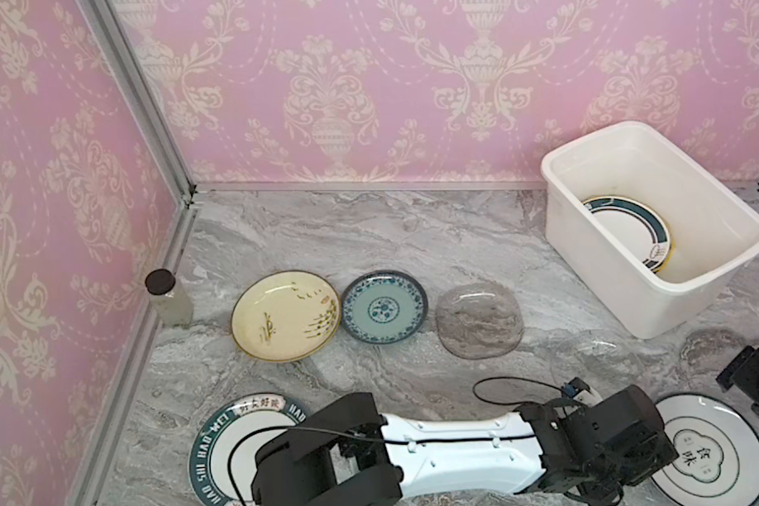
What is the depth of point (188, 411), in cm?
93.5
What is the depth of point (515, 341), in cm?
100.1
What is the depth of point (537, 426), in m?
0.613
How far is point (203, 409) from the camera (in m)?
0.936
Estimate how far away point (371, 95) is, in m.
1.105
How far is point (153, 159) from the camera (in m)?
1.171
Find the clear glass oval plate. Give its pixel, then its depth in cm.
(484, 321), 104.5 cm
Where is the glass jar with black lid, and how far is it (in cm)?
(174, 308), 98.3 cm
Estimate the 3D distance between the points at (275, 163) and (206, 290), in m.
0.299
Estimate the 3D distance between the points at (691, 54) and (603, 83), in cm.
15.0
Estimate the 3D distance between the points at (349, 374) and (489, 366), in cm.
22.3
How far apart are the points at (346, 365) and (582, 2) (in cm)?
69.0
